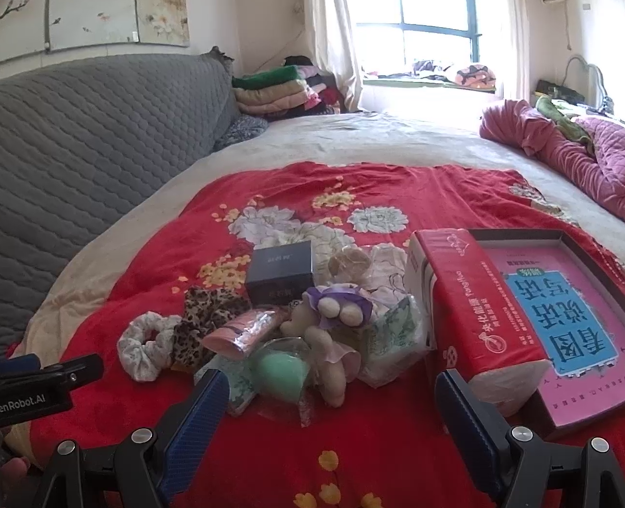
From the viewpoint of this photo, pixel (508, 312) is nineteen centimetres away.
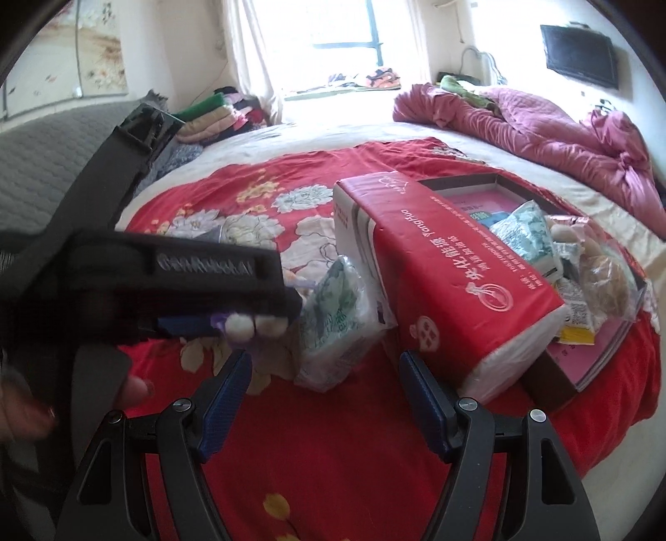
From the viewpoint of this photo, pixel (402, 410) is fourteen centimetres away.
